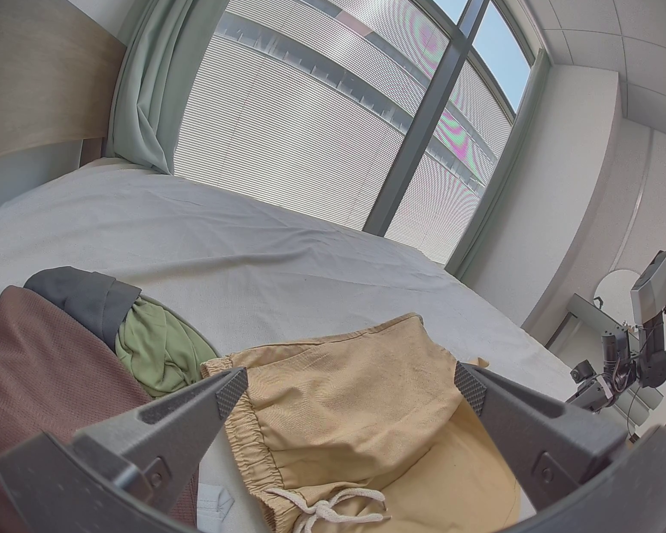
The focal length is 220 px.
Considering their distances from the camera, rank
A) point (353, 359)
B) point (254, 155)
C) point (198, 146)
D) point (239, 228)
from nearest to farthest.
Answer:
point (353, 359) < point (239, 228) < point (198, 146) < point (254, 155)

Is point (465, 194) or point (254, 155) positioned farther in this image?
point (465, 194)

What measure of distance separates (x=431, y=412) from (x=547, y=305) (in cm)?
240.6

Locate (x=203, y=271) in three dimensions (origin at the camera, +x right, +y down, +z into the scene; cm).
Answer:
(-23.3, 1.0, 37.0)

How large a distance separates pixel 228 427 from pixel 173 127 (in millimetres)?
1074

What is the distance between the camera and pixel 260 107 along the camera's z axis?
35.25 inches

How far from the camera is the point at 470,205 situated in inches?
71.27

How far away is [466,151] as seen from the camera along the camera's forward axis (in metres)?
1.490

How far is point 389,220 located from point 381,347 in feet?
4.106

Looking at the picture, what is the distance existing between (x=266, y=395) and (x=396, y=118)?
5.048ft

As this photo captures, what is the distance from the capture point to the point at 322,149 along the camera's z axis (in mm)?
1144

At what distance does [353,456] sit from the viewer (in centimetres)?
16.1

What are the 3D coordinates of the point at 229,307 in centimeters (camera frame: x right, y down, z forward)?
(-16.2, 6.4, 32.8)

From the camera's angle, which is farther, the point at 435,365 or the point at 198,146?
the point at 198,146

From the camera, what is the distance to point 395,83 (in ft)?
3.529

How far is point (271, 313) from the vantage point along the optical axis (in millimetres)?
361

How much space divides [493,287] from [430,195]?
1.085 metres

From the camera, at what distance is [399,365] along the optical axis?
0.325 metres

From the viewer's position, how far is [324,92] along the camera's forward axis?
0.976 m

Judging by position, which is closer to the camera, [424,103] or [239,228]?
[239,228]

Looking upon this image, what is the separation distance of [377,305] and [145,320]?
1.526 ft

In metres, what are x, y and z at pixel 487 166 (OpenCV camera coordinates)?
(1.418, -0.917, 1.651)

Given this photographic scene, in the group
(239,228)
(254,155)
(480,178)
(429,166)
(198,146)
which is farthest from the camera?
(480,178)
